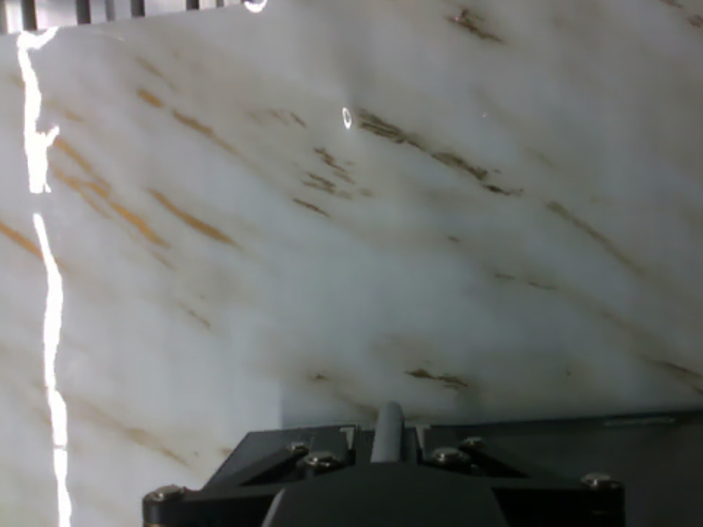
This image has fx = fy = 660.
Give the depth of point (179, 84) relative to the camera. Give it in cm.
48.8
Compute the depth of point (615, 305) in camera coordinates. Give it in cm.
46.8
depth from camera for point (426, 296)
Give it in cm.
48.0
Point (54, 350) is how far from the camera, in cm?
50.6
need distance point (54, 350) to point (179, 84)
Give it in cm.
21.6
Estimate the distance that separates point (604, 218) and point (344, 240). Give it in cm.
18.8
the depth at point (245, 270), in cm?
49.1
